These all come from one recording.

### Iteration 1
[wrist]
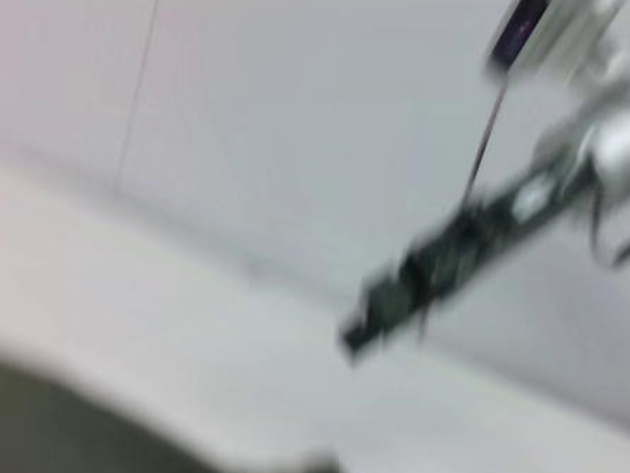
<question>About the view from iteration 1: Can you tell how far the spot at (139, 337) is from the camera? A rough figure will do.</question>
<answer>approx. 29 inches</answer>

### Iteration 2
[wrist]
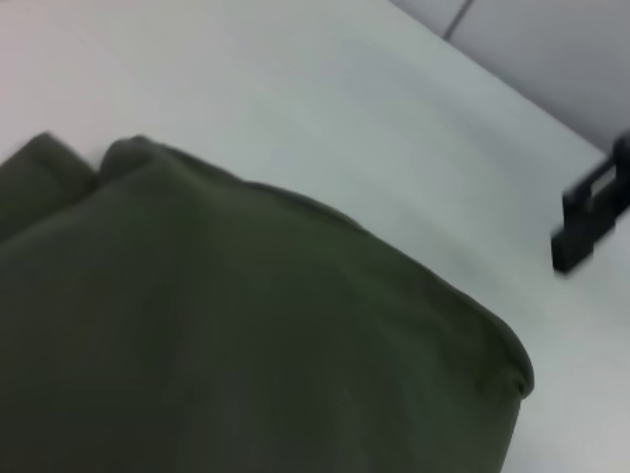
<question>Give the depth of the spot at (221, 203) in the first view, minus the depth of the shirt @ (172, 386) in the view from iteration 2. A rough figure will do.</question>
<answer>24 inches</answer>

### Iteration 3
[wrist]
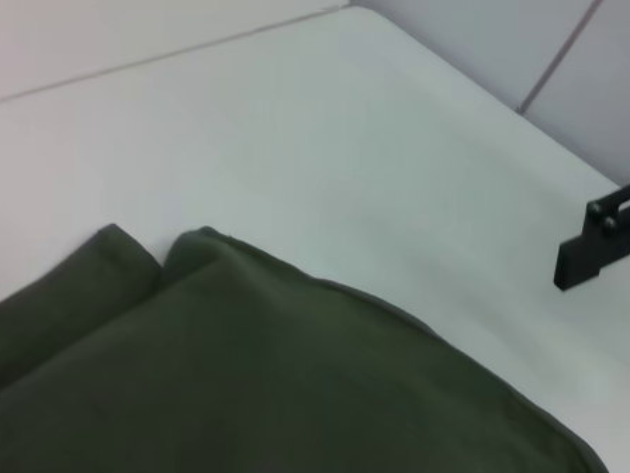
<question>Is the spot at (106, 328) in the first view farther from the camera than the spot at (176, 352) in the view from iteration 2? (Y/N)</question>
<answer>Y</answer>

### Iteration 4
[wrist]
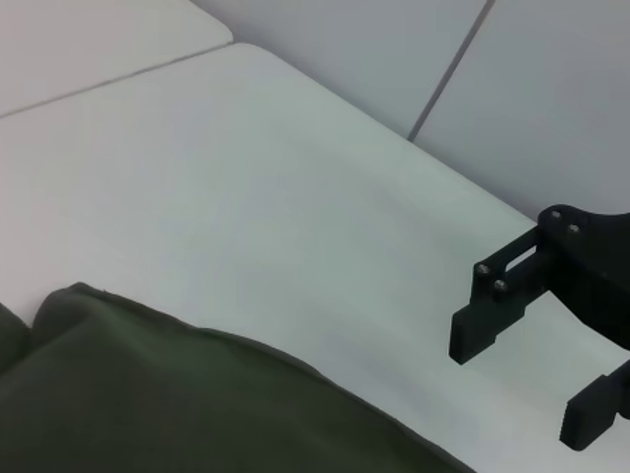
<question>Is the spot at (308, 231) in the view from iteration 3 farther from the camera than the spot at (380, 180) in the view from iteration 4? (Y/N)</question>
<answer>N</answer>
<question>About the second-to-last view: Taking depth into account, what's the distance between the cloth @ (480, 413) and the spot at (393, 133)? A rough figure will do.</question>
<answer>approx. 12 inches</answer>
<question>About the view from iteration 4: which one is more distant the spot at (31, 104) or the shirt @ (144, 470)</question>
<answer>the spot at (31, 104)</answer>
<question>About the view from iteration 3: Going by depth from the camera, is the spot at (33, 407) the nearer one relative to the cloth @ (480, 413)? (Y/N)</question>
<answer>Y</answer>
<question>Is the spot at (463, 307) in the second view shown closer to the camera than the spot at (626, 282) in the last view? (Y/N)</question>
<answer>N</answer>
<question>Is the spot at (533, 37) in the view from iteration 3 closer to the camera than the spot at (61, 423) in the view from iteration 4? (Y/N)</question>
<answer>N</answer>
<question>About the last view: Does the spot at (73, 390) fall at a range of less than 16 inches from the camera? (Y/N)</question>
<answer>Y</answer>
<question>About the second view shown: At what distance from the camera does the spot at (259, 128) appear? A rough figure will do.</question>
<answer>approx. 21 inches</answer>
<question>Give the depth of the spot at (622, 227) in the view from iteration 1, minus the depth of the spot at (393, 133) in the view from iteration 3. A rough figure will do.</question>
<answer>5 inches</answer>
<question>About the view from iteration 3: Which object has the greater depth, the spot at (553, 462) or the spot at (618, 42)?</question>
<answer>the spot at (618, 42)</answer>
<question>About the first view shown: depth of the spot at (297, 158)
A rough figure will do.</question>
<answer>approx. 34 inches</answer>
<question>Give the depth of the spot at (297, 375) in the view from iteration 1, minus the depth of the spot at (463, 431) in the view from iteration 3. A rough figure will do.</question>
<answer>15 inches</answer>
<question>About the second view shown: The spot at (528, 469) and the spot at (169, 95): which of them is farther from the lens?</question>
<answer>the spot at (169, 95)</answer>
